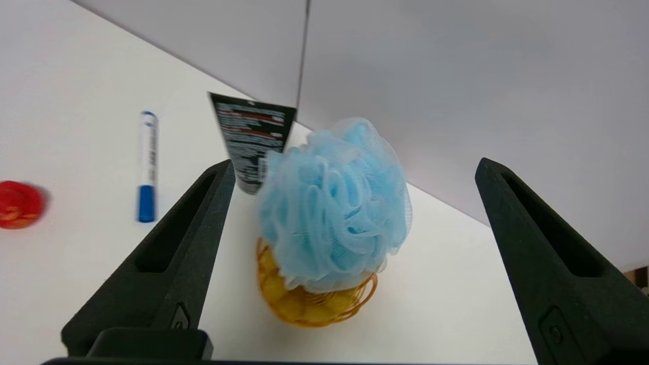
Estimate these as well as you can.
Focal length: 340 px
How far is the point at <312, 51> from where the picture was taken? In centimetres, please.
36.3 cm
Distance of the yellow basket @ <307, 307> from camera < 20 cm? Answer yes or no.
no
am i right that the point at <76, 84> is further from camera than the point at <548, 114>
Answer yes or no.
yes
Which one is closer up, the point at <552, 31> or the point at <154, 57>?
the point at <552, 31>
From this vantage point, how far off is the point at <33, 200>? In centimetres, please.
33.3 cm
Estimate depth: the point at <229, 130>. In centimetres, please.
32.0 cm
distance from the yellow basket @ <307, 307> to the point at <33, 200>? In centimetres, please.
29.3 cm
How much distance lies between the point at <154, 57> and the point at <229, 130>, point to point? In centimetres, please.
26.4 cm
